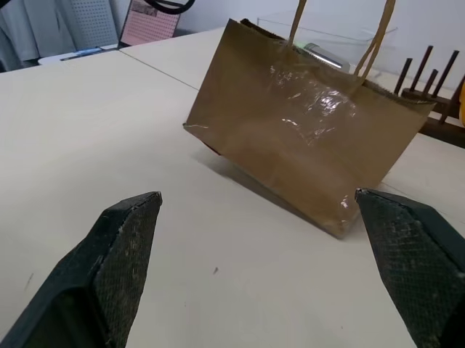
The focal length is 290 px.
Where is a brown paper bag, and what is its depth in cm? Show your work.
Pixel: (305, 127)
Endpoints: (228, 22), (405, 148)
Apparent size = √((405 − 228)² + (148 − 22)²) = 217 px
Actual size ≈ 19.6 cm
Depth = focal length × actual size / apparent size = 290 × 19.6 / 217 = 26.2 cm
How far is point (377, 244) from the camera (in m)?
0.089
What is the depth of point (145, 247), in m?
0.088
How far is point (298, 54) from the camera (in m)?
0.253
